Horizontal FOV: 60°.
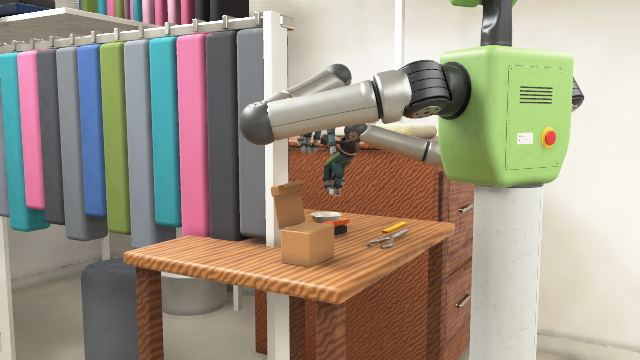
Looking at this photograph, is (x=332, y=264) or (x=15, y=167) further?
(x=15, y=167)

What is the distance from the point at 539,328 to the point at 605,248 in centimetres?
52.8

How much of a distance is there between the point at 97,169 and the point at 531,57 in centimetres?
149.7

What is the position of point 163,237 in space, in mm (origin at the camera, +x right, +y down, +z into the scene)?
(-541, 199, 1905)

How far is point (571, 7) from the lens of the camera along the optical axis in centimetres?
259.8

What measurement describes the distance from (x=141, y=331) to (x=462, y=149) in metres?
1.04

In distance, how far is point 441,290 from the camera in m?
1.97

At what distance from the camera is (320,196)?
251.0 cm

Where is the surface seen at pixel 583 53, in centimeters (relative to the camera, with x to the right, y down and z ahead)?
(123.9, -59.5, 259.1)

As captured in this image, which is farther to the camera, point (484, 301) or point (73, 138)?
point (73, 138)

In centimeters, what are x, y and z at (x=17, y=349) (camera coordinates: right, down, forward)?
(-155.7, 87.3, 283.7)

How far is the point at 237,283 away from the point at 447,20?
2.07m

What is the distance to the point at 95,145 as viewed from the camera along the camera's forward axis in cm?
196.4

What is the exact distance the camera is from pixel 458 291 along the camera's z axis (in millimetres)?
2550

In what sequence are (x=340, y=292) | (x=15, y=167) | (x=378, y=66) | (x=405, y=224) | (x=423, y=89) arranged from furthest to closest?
(x=378, y=66)
(x=15, y=167)
(x=405, y=224)
(x=340, y=292)
(x=423, y=89)

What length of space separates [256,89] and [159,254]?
21.28 inches

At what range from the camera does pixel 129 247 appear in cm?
428.5

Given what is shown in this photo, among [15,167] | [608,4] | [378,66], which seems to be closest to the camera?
[15,167]

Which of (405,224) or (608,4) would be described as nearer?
(405,224)

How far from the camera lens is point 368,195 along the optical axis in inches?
94.05

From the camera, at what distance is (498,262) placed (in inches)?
48.13

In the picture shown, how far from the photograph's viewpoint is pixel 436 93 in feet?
3.66

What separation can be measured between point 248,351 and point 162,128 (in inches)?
57.55
